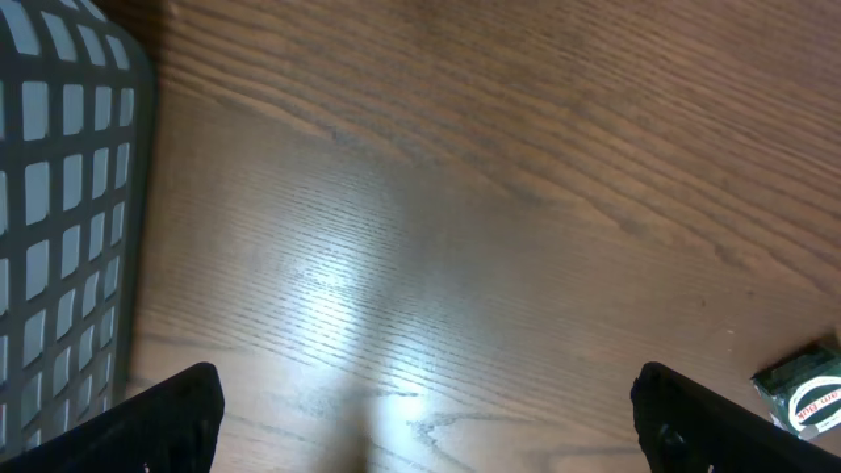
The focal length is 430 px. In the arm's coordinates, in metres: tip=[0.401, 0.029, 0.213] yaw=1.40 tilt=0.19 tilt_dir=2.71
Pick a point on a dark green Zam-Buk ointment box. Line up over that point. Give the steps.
Dark green Zam-Buk ointment box: pixel (798, 385)
Spot straight below the gripper: (406, 203)
Error right in the picture: about 0.316 m
Error up in the picture: about -0.144 m
Picture right, in the arm's axes = (cos(yaw), sin(yaw)) = (cos(1.40), sin(1.40)) = (0.170, 0.985)
Picture up, in the arm's axes = (-sin(yaw), cos(yaw)) = (-0.985, 0.170)
Move = error right * picture right + error up * picture up = 0.316 * (0.170, 0.985) + (-0.144) * (-0.985, 0.170) = (0.196, 0.287) m
Target = tip + move = (0.401, 0.029) + (0.196, 0.287) = (0.597, 0.316) m
Distance to move = sqrt(0.196^2 + 0.287^2) = 0.348 m
Lined up to begin with (within 0.02 m)? 0.348 >= 0.02, so no
